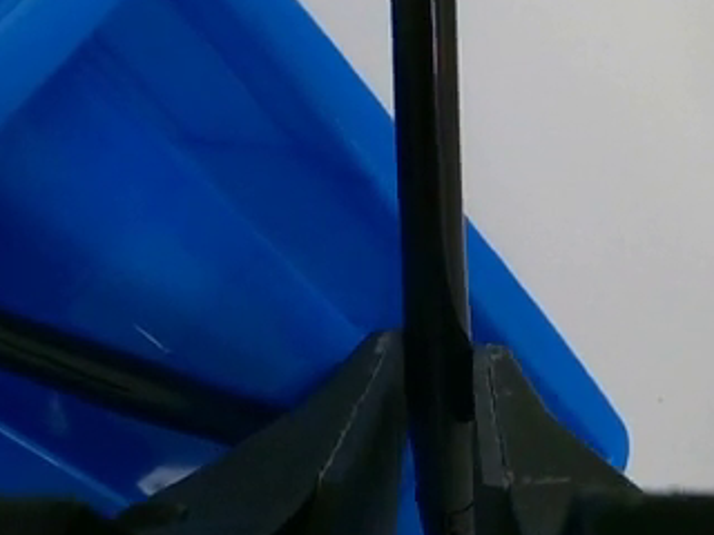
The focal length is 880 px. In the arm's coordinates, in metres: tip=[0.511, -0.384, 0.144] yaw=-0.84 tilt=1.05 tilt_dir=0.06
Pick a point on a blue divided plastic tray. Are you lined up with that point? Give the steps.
Blue divided plastic tray: at (134, 152)
Where the gripper would land if lowered straight down: (120, 281)
Error right in the image ~ 0.005 m
Error up in the image ~ 0.033 m
Image right, in the arm's axes = (cos(yaw), sin(yaw)) = (cos(-0.84), sin(-0.84)) = (0.667, -0.745)
Image up, in the arm's axes = (-sin(yaw), cos(yaw)) = (0.745, 0.667)
Move = error right * image right + error up * image up = 0.005 * (0.667, -0.745) + 0.033 * (0.745, 0.667) = (0.028, 0.018) m
Target = tip + move = (0.511, -0.384) + (0.028, 0.018) = (0.539, -0.366) m
Length of the move = sqrt(0.028**2 + 0.018**2) = 0.033 m
Lined up (within 0.02 m)? 0.033 >= 0.02, so no
